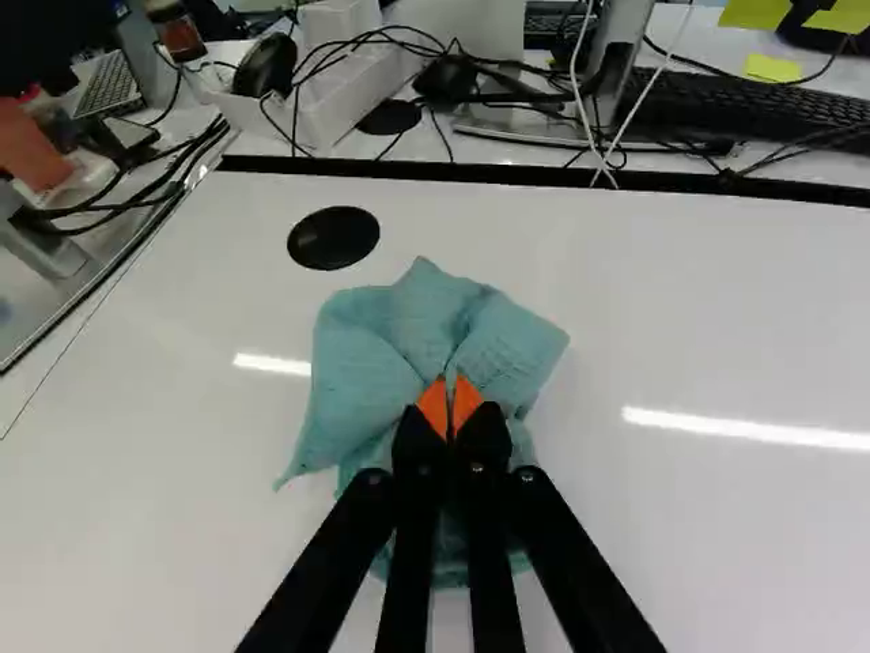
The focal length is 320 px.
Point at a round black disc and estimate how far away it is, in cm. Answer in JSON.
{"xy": [335, 238], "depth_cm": 30.6}
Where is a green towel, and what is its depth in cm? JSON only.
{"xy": [366, 366], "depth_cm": 20.0}
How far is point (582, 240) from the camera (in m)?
0.30
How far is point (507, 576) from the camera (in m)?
0.09
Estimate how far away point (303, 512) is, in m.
0.19
